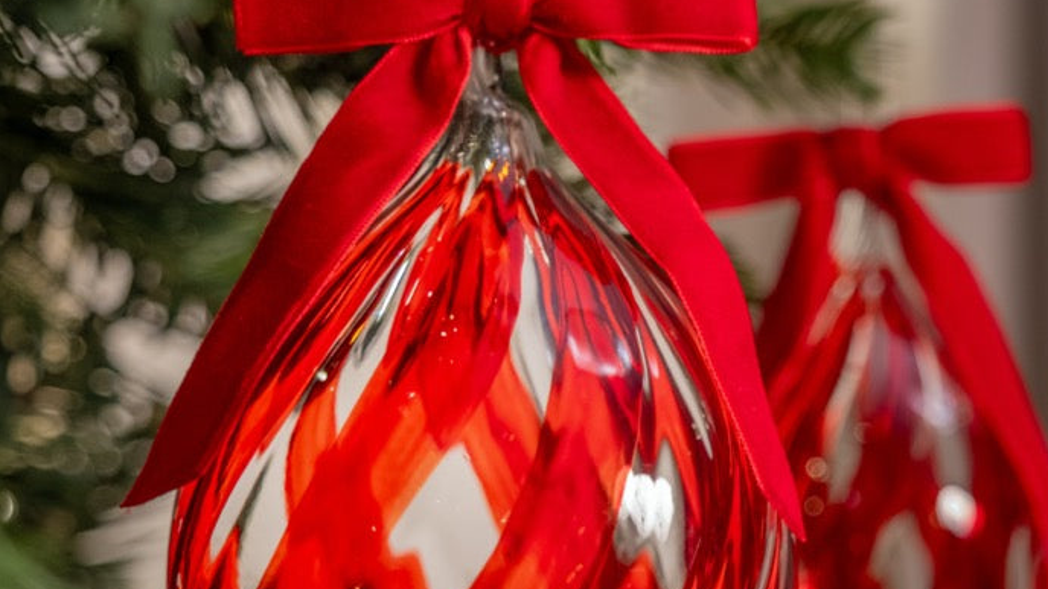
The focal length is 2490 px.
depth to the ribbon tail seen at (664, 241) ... 12.5 inches.
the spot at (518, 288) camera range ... 11.9 inches.
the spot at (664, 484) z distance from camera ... 11.7 inches.
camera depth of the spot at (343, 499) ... 11.6 inches.
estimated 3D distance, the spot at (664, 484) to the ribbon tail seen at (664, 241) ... 1.4 inches.
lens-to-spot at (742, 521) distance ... 11.9 inches.
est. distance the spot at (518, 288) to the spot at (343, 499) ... 1.3 inches.
